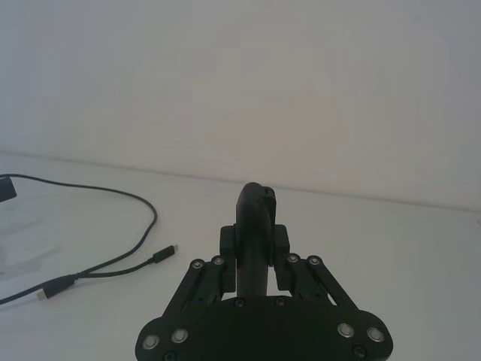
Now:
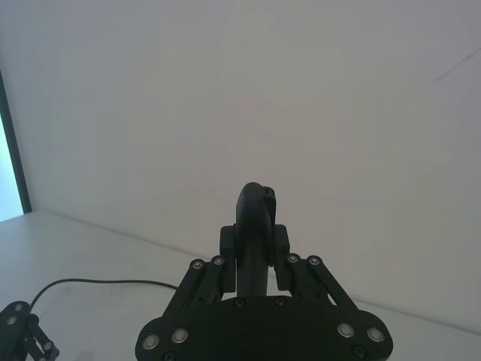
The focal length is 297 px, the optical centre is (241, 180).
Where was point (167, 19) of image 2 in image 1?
out of view
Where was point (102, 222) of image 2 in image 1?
[43, 150]
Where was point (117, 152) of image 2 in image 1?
[50, 65]
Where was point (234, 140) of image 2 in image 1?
[183, 40]
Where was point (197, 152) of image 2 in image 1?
[143, 57]
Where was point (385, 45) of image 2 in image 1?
out of view
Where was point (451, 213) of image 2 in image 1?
[384, 98]
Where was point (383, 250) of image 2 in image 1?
[328, 141]
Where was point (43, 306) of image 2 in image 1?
out of view
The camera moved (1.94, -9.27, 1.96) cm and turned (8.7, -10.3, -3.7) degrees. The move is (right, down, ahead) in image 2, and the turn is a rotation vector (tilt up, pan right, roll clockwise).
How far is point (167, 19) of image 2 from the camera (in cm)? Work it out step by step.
Match in image 1: out of view, so can't triangulate
Estimated depth ~ 51.2 cm
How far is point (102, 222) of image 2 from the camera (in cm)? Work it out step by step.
Match in image 1: (43, 150)
Lens distortion: small
Corrected for the turn = (43, 150) rotated by (-8.7, 10.3, 3.7) degrees = (114, 186)
Disparity in y = 186 - 222 = -36 px
Pixels from centre = 186 - 180 = 6 px
Depth = (focal length * move down - pixels from centre * move ahead) / disparity = (297 * (-9.27) - 6 * 1.96) / (-36) = (-2753.19 - 11.76) / (-36) = -2764.95 / (-36) = 76.8 cm
